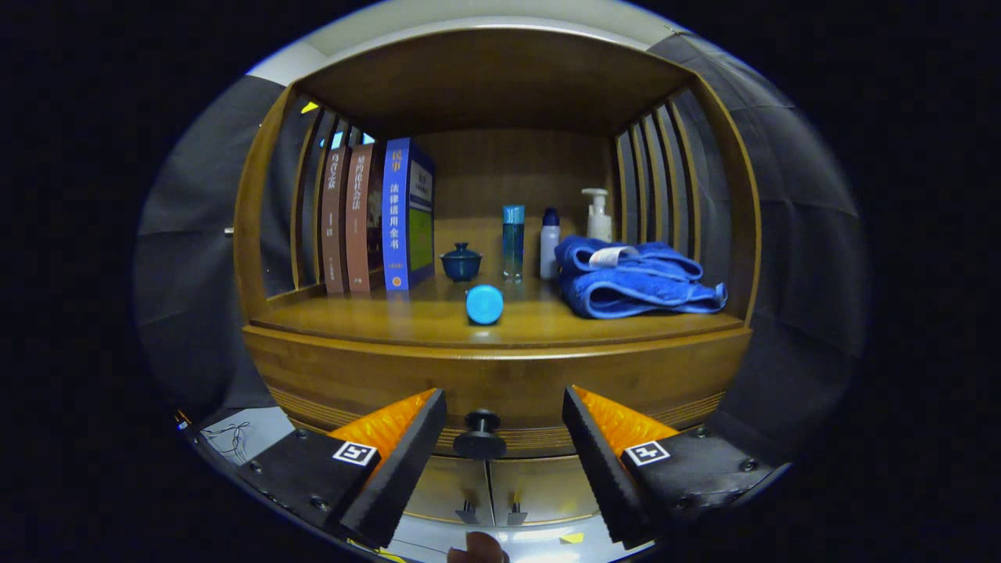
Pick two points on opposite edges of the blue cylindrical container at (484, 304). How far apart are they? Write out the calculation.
Physical span ≈ 3.3 cm
Opposite edges: (465, 304), (504, 304)
Span in pixels = 504 - 465 = 39 px
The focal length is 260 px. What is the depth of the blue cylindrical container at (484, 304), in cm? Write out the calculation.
Depth = focal length · physical span / span in pixels = 260 · 3.3 / 39 = 22.0 cm
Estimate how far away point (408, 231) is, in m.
0.356
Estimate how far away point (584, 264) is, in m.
0.248
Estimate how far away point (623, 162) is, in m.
0.425
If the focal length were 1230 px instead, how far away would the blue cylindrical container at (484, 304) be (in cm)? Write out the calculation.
Depth = focal length · physical span / span in pixels = 1230 · 3.3 / 39 = 104.1 cm
